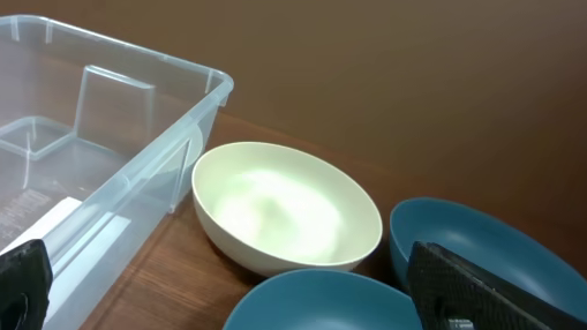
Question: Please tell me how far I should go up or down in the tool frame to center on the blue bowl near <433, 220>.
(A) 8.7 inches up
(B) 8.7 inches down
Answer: (B) 8.7 inches down

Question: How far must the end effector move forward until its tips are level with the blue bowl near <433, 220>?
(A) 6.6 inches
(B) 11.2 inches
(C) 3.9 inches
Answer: (B) 11.2 inches

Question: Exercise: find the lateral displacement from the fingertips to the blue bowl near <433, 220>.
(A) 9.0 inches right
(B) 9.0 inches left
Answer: (A) 9.0 inches right

